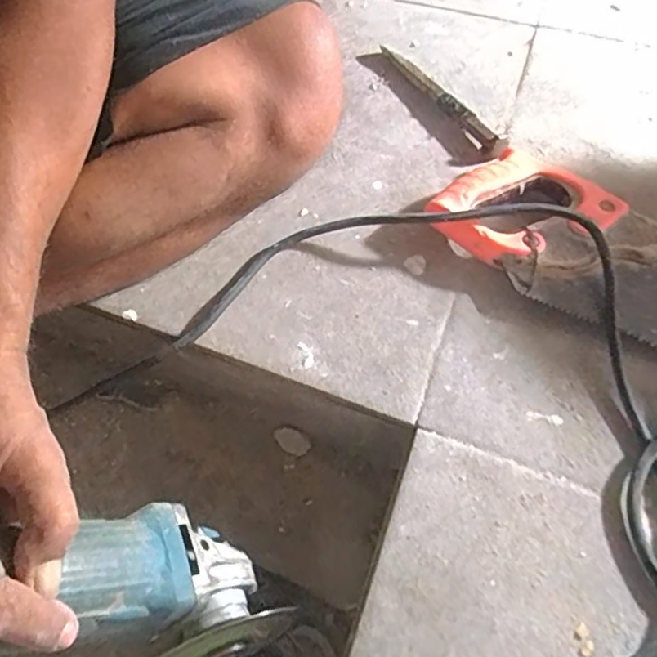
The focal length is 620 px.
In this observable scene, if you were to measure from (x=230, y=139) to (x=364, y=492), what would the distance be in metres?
0.278

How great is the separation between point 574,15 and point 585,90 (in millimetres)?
128

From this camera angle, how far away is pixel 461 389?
43.0 centimetres

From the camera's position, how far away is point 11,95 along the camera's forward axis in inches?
12.32

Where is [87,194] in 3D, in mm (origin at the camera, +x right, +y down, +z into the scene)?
(-151, -84, 371)

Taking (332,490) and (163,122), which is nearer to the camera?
(163,122)

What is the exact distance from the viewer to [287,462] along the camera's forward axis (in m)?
0.491

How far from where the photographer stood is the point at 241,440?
1.647 ft

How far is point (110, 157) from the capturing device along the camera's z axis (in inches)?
14.79

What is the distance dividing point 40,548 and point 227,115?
0.879 ft

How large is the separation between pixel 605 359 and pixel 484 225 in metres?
0.124

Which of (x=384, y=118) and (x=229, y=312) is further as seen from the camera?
(x=384, y=118)

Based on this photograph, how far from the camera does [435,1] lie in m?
0.700

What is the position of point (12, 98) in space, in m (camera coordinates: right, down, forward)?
(-0.171, -0.125, 0.313)

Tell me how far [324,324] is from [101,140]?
0.197 meters

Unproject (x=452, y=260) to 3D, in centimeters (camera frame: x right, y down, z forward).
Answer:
(9.5, -5.4, 48.9)

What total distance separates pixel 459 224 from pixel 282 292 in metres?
0.144

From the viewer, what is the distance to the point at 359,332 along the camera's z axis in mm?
450

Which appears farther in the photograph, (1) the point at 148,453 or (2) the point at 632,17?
(2) the point at 632,17

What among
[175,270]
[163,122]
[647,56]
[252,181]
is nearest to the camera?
[163,122]

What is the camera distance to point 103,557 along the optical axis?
0.334 metres

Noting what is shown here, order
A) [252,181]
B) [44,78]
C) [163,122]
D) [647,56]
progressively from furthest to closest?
[647,56] → [252,181] → [163,122] → [44,78]

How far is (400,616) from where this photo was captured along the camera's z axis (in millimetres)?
354
